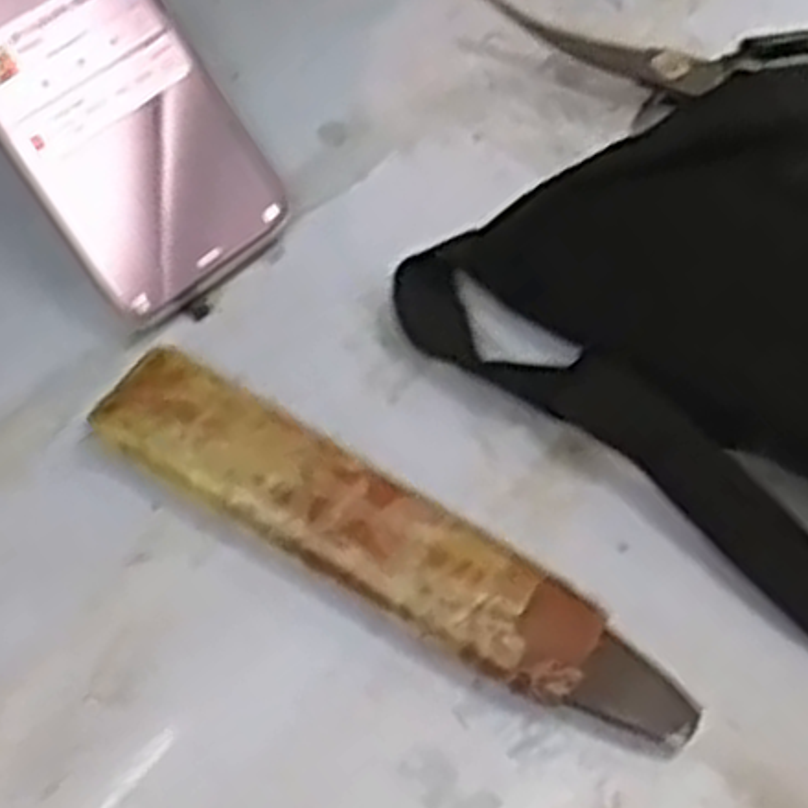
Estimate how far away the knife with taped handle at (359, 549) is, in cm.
41.5
